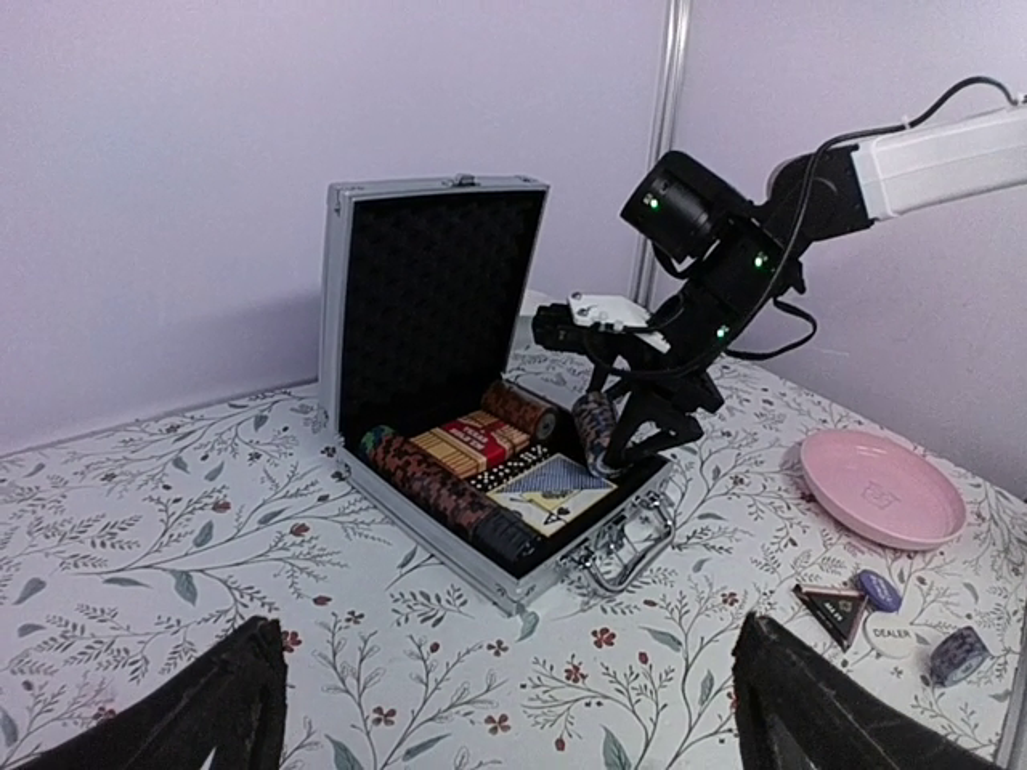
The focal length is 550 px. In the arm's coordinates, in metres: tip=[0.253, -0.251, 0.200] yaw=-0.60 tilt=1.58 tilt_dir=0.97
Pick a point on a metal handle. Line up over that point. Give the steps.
Metal handle: at (653, 501)
Going straight down, the gripper lands: below the image
Offset right in the image ≈ 0.135 m
Offset up in the image ≈ 0.280 m
Image right, in the arm's axes = (cos(yaw), sin(yaw)) = (cos(-0.60), sin(-0.60)) = (0.825, -0.565)
Image up, in the arm's axes = (-sin(yaw), cos(yaw)) = (0.565, 0.825)
Move = offset right × image right + offset up × image up = 0.135 × (0.825, -0.565) + 0.280 × (0.565, 0.825) = (0.270, 0.155) m
New position = tip + move = (0.253, -0.251) + (0.270, 0.155) = (0.523, -0.096) m
Distance to move = √(0.270² + 0.155²) = 0.311 m
Lined up to begin with (within 0.02 m)? 0.311 ≥ 0.02, so no
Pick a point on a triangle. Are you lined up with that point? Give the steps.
Triangle: at (840, 608)
Going straight down, the gripper lands: below the image
Offset right in the image ≈ 0.266 m
Offset up in the image ≈ 0.166 m
Image right, in the arm's axes = (cos(yaw), sin(yaw)) = (cos(-0.60), sin(-0.60)) = (0.825, -0.565)
Image up, in the arm's axes = (-sin(yaw), cos(yaw)) = (0.565, 0.825)
Move = offset right × image right + offset up × image up = 0.266 × (0.825, -0.565) + 0.166 × (0.565, 0.825) = (0.313, -0.013) m
New position = tip + move = (0.253, -0.251) + (0.313, -0.013) = (0.566, -0.264) m
Distance to move = √(0.313² + (-0.013)²) = 0.313 m
Lined up (within 0.02 m)? 0.313 ≥ 0.02, so no
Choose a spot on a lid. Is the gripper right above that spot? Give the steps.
Lid: at (429, 255)
Going straight down, the gripper lands: below the image
Offset right in the image ≈ -0.063 m
Offset up in the image ≈ 0.358 m
Image right, in the arm's axes = (cos(yaw), sin(yaw)) = (cos(-0.60), sin(-0.60)) = (0.825, -0.565)
Image up, in the arm's axes = (-sin(yaw), cos(yaw)) = (0.565, 0.825)
Move = offset right × image right + offset up × image up = -0.063 × (0.825, -0.565) + 0.358 × (0.565, 0.825) = (0.150, 0.331) m
New position = tip + move = (0.253, -0.251) + (0.150, 0.331) = (0.403, 0.080) m
Distance to move = √(0.150² + 0.331²) = 0.363 m
Lined up (within 0.02 m)? 0.363 ≥ 0.02, so no
